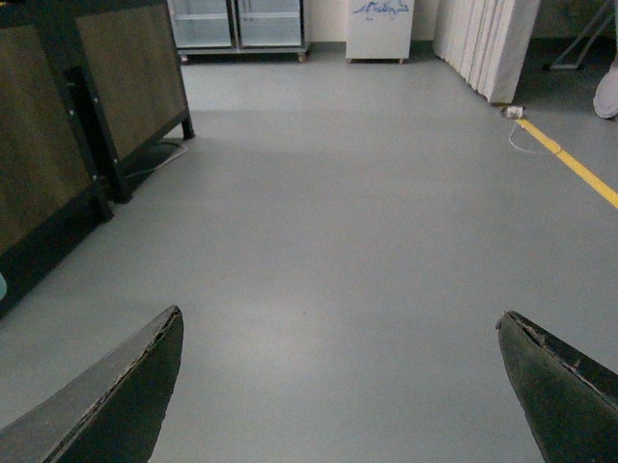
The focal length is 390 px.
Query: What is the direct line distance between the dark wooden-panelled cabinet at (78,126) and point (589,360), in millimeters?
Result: 1355
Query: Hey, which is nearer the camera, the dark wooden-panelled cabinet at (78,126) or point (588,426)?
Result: point (588,426)
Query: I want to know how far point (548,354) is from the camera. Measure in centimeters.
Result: 8.0
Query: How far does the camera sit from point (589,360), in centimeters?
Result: 7.9
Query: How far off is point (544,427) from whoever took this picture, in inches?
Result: 3.3
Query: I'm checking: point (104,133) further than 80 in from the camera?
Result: no
